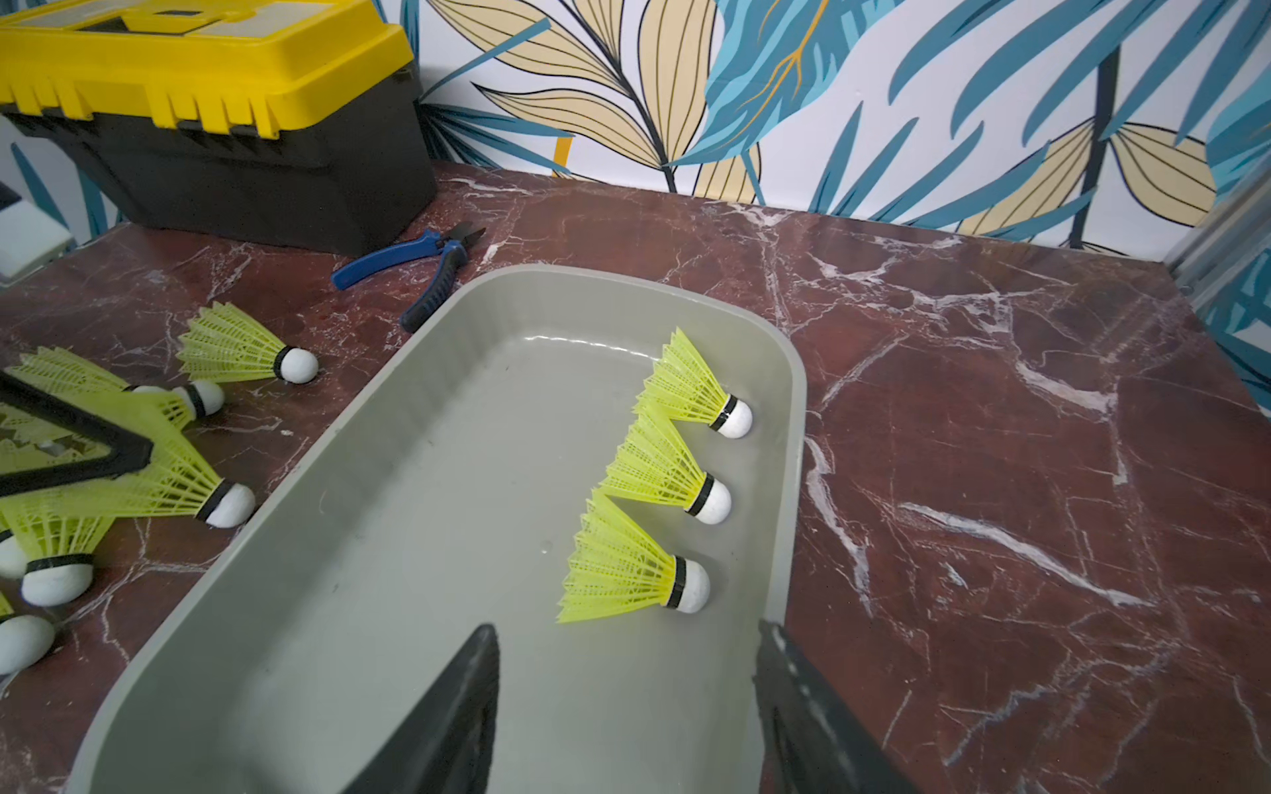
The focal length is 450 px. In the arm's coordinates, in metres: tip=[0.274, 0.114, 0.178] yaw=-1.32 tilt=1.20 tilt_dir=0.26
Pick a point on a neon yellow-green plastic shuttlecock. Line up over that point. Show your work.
Neon yellow-green plastic shuttlecock: at (624, 577)
Spot straight below the gripper: (632, 746)
Gap right in the picture ≈ -0.004 m
Gap up in the picture ≈ 0.062 m
Picture right, in the arm's axes = (cos(yaw), sin(yaw)) = (cos(-1.32), sin(-1.32)) = (0.248, -0.969)
Picture up, in the arm's axes = (-sin(yaw), cos(yaw)) = (0.969, 0.248)
Move = gap right * picture right + gap up * picture up = -0.004 * (0.248, -0.969) + 0.062 * (0.969, 0.248) = (0.059, 0.019) m
Target = tip + move = (0.274, 0.114) + (0.059, 0.019) = (0.333, 0.133) m
Distance to move = sqrt(0.059^2 + 0.019^2) = 0.062 m
Lined up before the move (within 0.02 m)? 0.062 >= 0.02, so no
